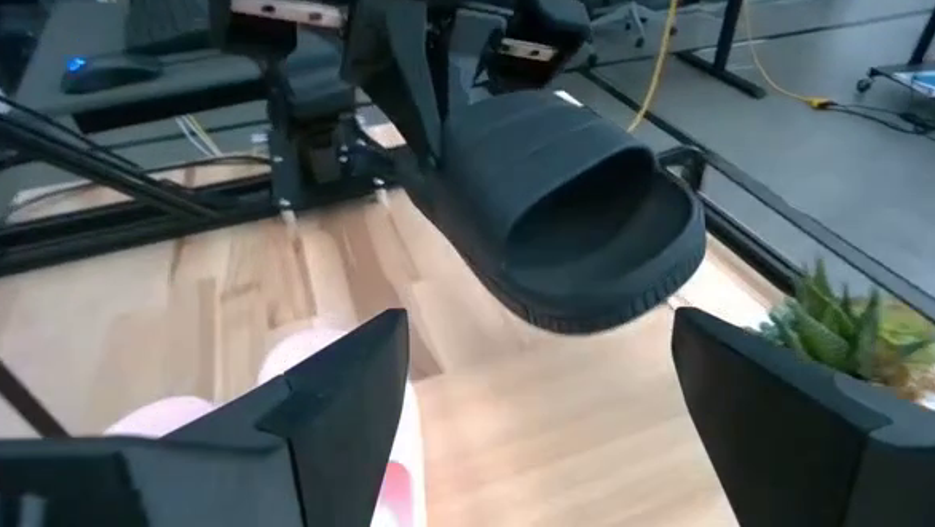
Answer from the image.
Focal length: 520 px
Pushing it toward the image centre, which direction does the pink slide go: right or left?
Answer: right
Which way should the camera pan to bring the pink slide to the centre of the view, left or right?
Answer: left
